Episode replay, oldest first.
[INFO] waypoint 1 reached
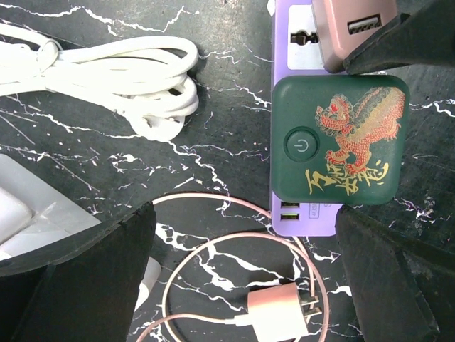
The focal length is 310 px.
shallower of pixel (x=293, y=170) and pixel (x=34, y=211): Pixel (x=293, y=170)
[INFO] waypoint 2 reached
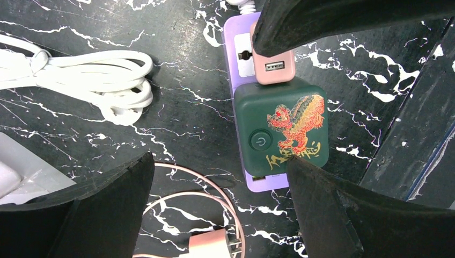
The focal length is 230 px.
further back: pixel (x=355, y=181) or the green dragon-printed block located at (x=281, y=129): Pixel (x=355, y=181)
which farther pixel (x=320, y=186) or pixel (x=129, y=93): Pixel (x=129, y=93)
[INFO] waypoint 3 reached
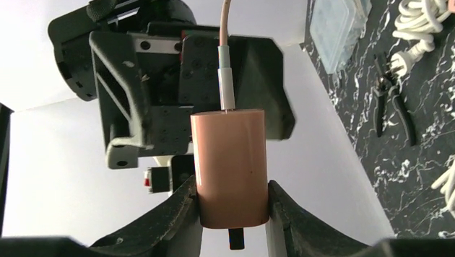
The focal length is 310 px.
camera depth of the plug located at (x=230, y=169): 0.112 m
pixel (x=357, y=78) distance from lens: 0.670 m
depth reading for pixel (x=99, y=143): 0.924 m
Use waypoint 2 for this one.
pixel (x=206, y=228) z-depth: 0.271 m
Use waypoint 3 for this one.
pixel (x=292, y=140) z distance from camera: 0.863 m
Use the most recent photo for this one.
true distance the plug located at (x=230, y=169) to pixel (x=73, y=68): 0.211 m
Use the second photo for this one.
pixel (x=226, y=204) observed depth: 0.262 m
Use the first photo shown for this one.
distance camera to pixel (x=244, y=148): 0.226 m
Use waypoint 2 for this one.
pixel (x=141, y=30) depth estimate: 0.209 m
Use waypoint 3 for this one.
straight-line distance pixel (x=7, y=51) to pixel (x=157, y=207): 0.967 m
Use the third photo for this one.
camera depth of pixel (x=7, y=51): 0.855 m
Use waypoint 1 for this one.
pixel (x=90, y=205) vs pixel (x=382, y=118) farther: Pixel (x=90, y=205)
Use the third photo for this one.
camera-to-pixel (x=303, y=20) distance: 0.966 m
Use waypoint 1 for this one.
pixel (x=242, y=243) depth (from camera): 0.252 m
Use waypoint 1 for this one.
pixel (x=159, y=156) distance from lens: 0.235 m
